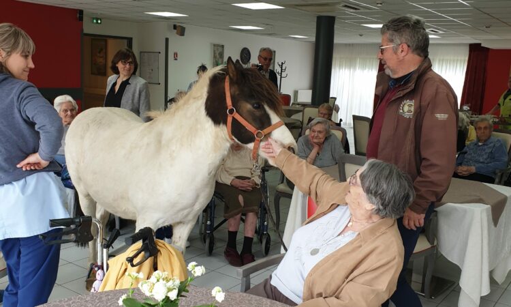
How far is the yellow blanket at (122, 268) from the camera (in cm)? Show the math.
Opposite edges: (99, 287), (187, 274)
Actual size: about 32.5 cm
Size in the image = sqrt((187 - 99)^2 + (287 - 274)^2) = 89 px
Focal length: about 470 px
Depth = focal length * actual size / size in the image = 470 * 32.5 / 89 = 171.6 cm
